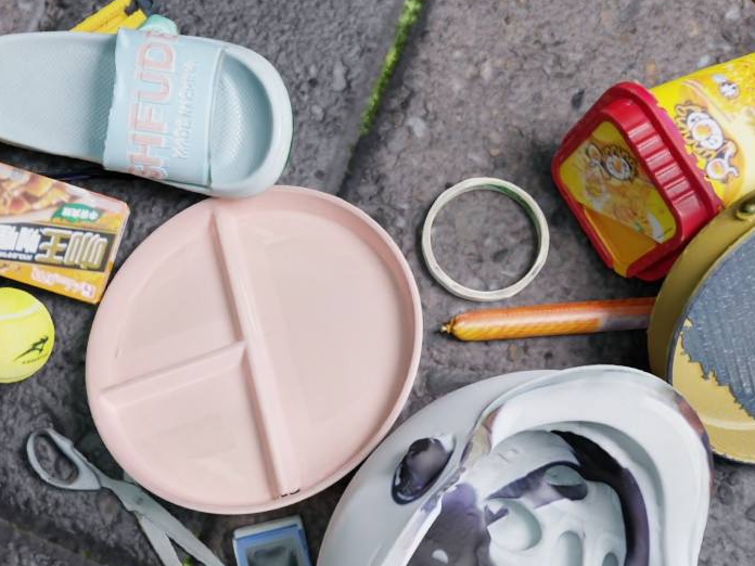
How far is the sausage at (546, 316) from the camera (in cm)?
67.4
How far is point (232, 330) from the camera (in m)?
0.64
